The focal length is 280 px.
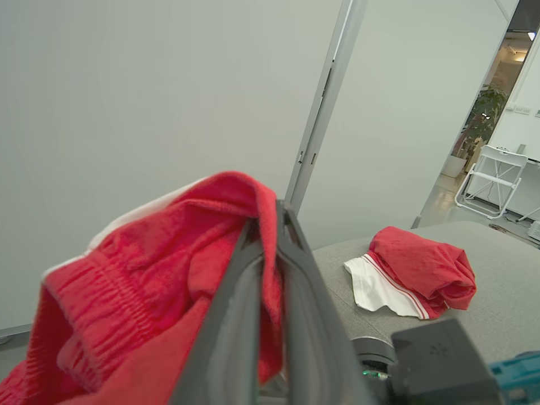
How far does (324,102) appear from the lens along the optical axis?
76.6 centimetres

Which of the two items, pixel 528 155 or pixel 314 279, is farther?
pixel 528 155

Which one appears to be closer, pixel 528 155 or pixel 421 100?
pixel 421 100

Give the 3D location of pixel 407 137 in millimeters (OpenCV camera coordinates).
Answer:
(549, -260, 1091)

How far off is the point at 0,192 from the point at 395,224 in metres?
1.44

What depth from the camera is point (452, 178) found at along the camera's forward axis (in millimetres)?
4945

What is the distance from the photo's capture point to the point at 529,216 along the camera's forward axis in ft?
10.15

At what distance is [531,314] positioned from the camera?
1.774 feet

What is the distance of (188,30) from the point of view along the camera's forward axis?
0.48m

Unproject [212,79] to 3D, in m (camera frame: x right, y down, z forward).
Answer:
(-0.116, -0.250, 0.545)

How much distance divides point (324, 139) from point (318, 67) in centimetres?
20.7

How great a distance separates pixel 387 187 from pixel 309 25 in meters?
0.77

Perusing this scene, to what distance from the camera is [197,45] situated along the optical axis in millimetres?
498

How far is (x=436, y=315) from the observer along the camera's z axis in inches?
18.08

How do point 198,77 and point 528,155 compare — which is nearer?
point 198,77

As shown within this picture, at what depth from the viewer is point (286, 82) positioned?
0.66 metres

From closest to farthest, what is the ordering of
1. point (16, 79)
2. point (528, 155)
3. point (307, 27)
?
1. point (16, 79)
2. point (307, 27)
3. point (528, 155)

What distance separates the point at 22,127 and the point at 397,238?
27.38 inches

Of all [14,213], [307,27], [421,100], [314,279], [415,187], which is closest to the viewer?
[314,279]

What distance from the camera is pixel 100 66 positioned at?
42.5 cm

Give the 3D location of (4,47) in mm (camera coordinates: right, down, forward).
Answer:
(-369, -215, 346)

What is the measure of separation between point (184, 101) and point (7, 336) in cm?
64.6

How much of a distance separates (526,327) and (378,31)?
776 mm
